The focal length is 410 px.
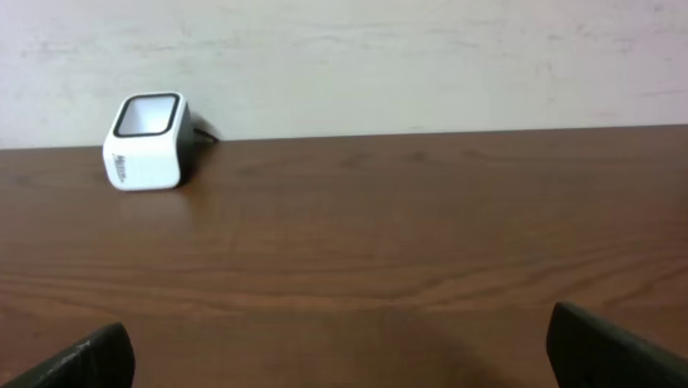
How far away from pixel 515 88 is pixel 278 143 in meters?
0.343

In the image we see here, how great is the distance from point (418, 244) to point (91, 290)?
0.294m

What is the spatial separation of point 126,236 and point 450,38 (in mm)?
460

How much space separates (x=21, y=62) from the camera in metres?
0.553

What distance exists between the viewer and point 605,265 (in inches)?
13.79

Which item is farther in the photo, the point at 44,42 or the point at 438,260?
the point at 44,42

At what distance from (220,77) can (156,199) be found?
200 millimetres

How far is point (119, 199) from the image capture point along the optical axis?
473 millimetres

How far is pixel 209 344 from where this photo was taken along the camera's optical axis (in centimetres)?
28.9

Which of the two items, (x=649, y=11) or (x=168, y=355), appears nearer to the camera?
(x=168, y=355)

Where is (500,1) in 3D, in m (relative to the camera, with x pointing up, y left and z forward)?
(0.241, -0.196, 0.521)

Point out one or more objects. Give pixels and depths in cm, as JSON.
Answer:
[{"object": "white scanner", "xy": [147, 141], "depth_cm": 46.4}, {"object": "pale wall", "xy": [435, 40], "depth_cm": 54.4}]

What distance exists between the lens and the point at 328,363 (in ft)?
0.897

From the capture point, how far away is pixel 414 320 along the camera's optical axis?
0.998 feet

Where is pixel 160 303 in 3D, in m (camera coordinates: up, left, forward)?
(-0.090, 0.151, 0.327)

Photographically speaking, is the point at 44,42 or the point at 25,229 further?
the point at 44,42

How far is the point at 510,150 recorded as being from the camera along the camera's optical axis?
1.808 feet

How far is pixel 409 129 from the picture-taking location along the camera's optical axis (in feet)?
1.994
